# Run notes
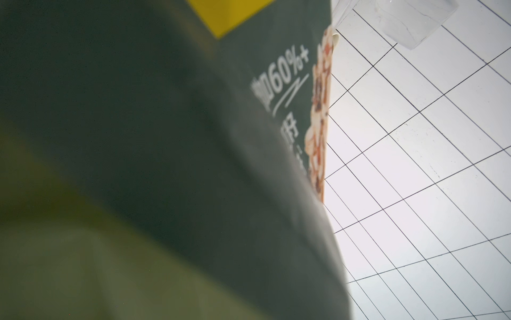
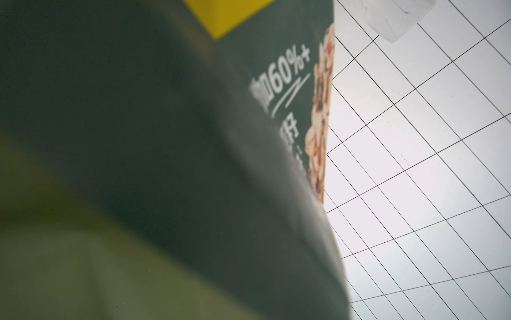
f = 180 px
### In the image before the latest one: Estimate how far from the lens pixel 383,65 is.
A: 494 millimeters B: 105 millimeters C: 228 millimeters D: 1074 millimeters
A

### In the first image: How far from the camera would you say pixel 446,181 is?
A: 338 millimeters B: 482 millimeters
B

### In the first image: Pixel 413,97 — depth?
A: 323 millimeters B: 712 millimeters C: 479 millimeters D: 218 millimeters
C

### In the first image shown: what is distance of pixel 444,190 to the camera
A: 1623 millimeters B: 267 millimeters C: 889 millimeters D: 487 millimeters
D

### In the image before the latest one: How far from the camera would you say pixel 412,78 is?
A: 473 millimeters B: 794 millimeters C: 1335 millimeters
A

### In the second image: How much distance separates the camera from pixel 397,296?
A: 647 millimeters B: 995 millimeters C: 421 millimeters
A

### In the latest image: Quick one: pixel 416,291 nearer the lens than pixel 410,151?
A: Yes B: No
B

